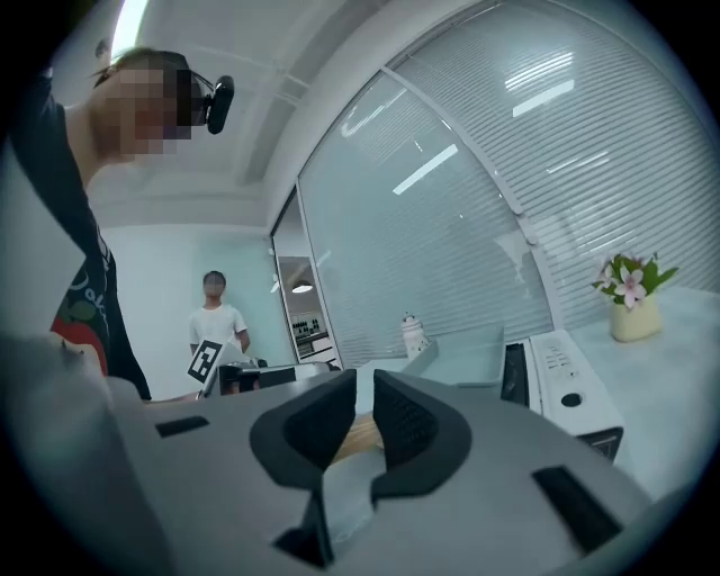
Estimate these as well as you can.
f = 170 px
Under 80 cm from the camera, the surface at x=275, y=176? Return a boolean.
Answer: false
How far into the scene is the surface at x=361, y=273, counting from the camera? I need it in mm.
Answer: 904
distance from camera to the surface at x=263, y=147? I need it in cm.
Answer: 184.0
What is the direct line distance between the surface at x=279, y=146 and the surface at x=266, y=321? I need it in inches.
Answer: 89.6
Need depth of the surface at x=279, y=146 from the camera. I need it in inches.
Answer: 69.9
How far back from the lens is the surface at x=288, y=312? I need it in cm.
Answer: 196.2
